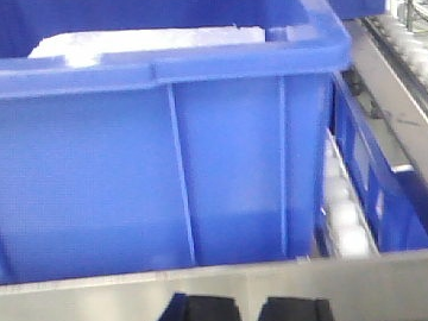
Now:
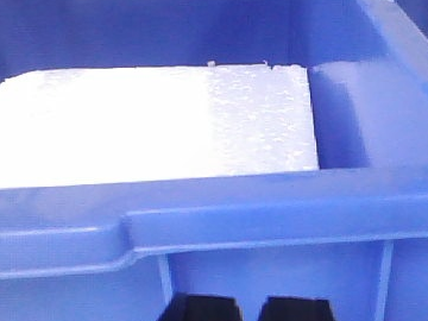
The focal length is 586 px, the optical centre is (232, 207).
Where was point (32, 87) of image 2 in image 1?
[64, 44]
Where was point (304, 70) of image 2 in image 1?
[263, 30]
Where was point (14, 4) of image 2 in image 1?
out of view
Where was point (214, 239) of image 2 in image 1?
[195, 74]
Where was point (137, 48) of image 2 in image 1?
[138, 21]
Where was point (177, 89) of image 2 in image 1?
[171, 43]
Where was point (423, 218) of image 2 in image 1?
[296, 63]
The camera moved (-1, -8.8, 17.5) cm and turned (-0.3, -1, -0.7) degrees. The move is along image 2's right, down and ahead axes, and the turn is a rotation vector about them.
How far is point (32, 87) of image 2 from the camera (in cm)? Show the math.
In image 1: (64, 44)
Lens distortion: small
Without the rotation = (64, 44) rotated by (0.3, 1, 0.7) degrees = (77, 40)
Shift in y = 40 - 87 = -47 px
Pixels from centre = 40 - 207 = -167 px
Depth = (focal length * move down - pixels from centre * move ahead) / shift = (586 * (-8.8) - (-167) * 17.5) / (-47) = (-5156.8 - (-2922.5)) / (-47) = -2234.3 / (-47) = 47.5 cm
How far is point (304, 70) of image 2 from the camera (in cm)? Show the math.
In image 1: (263, 30)
Lens distortion: small
Without the rotation = (263, 30) rotated by (0.3, 1, 0.7) degrees = (276, 27)
Shift in y = 27 - 70 = -43 px
Pixels from centre = 27 - 207 = -180 px
Depth = (focal length * move down - pixels from centre * move ahead) / shift = (586 * (-8.8) - (-180) * 17.5) / (-43) = (-5156.8 - (-3150)) / (-43) = -2006.8 / (-43) = 46.7 cm
